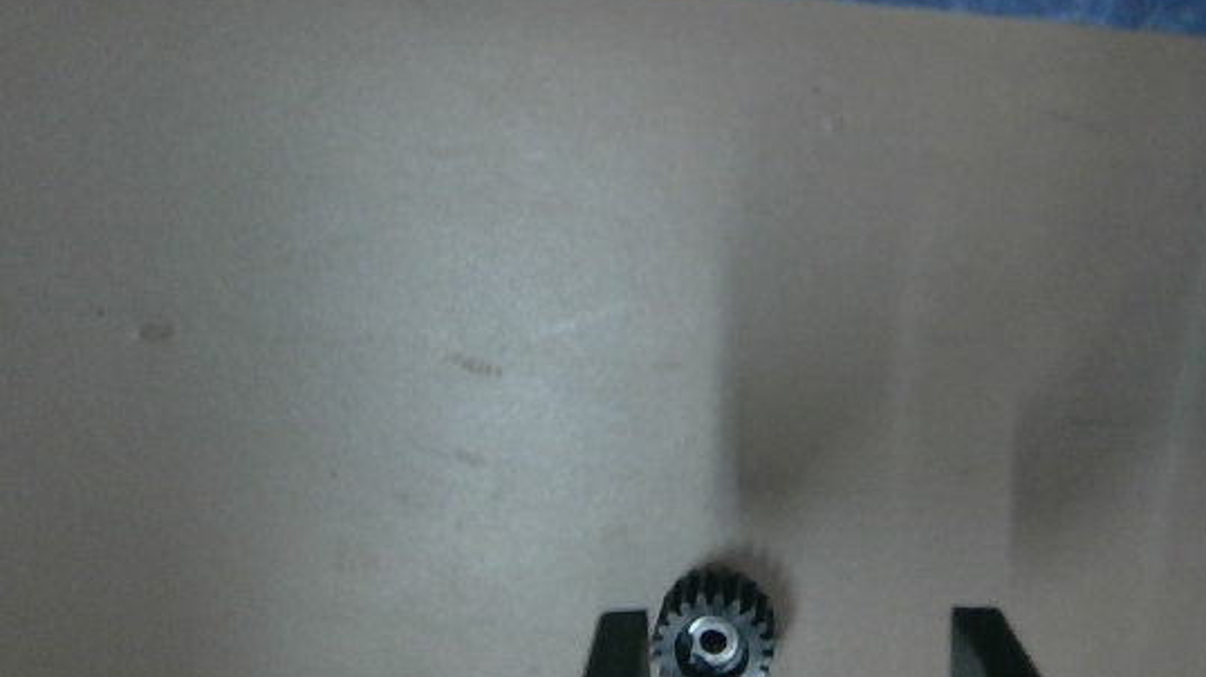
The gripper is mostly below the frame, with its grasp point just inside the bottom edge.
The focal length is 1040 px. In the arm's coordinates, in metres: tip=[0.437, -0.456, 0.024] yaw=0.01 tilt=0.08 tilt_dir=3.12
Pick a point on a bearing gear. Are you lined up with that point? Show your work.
Bearing gear: pixel (713, 635)
Going straight down, the gripper lands at: (800, 587)
Error right in the picture: about -0.015 m
Error up in the picture: about -0.007 m
Picture right, in the arm's axes = (cos(yaw), sin(yaw)) = (cos(0.01), sin(0.01)) = (1.000, 0.010)
Picture up, in the arm's axes = (-sin(yaw), cos(yaw)) = (-0.010, 1.000)
Move = error right * picture right + error up * picture up = -0.015 * (1.000, 0.010) + (-0.007) * (-0.010, 1.000) = (-0.015, -0.007) m
New position = tip + move = (0.437, -0.456) + (-0.015, -0.007) = (0.422, -0.463) m
Length of the move = sqrt((-0.015)^2 + (-0.007)^2) = 0.017 m
Lined up (within 0.02 m)? 0.017 < 0.02, so yes
